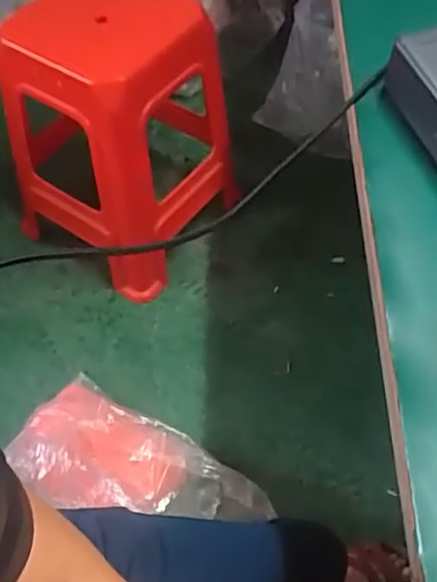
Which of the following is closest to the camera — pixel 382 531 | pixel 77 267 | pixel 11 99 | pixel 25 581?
pixel 25 581

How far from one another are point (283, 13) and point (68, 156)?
3.749 ft

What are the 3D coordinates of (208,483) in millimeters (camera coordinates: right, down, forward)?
(-16, 329, 1041)

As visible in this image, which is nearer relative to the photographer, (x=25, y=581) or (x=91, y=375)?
(x=25, y=581)

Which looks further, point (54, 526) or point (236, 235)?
point (236, 235)

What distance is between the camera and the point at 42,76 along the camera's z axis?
117.7 centimetres

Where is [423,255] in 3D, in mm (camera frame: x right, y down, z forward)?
(159, -26, 494)

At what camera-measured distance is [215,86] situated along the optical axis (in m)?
1.338

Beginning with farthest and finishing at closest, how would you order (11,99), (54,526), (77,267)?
(77,267)
(11,99)
(54,526)

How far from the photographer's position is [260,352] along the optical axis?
1332mm

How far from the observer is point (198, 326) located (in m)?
1.395

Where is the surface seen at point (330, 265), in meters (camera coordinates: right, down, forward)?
(0.261, -0.059, 1.487)

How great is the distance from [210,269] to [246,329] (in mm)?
194

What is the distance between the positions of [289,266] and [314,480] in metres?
0.536

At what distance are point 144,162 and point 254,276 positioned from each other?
40.0 cm

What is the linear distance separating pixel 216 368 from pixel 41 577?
1024 millimetres

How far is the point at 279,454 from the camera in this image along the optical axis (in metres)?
1.187

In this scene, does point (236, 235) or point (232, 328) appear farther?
point (236, 235)

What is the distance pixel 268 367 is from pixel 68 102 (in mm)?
652

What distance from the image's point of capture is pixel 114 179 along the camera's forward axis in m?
1.232

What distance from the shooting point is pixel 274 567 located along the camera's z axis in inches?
23.19

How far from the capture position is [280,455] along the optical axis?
1183mm

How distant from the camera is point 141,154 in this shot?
120.2cm
